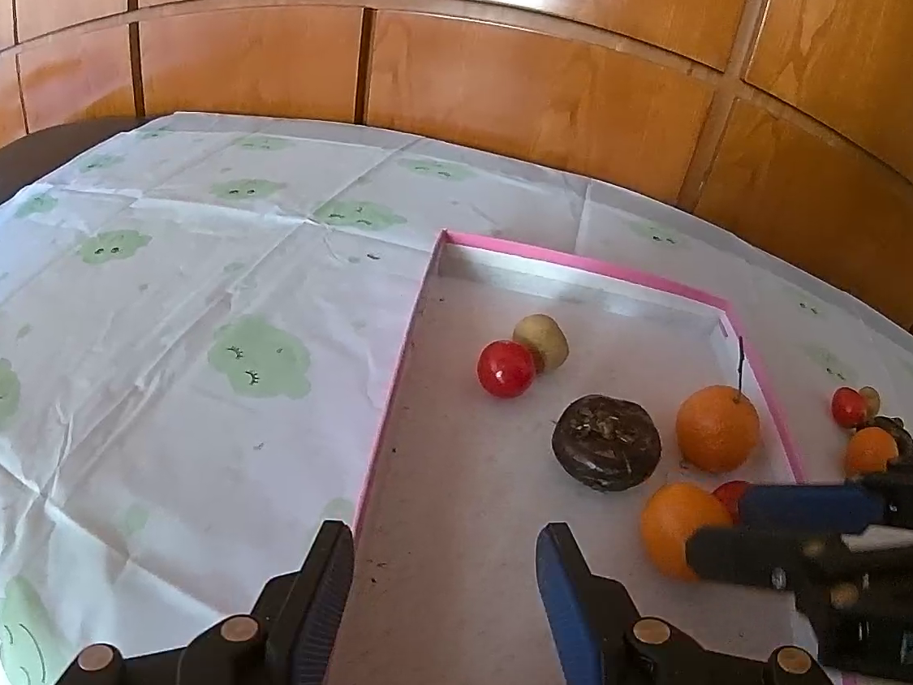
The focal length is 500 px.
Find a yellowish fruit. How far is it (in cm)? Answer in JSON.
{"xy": [542, 342], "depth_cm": 22.8}
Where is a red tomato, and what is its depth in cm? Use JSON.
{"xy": [506, 368], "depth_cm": 21.3}
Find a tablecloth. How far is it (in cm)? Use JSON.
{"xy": [139, 340], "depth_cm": 23.0}
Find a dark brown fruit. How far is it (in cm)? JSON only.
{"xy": [605, 441], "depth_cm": 18.8}
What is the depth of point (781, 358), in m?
0.306
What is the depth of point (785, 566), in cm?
10.9
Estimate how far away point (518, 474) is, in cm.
20.0
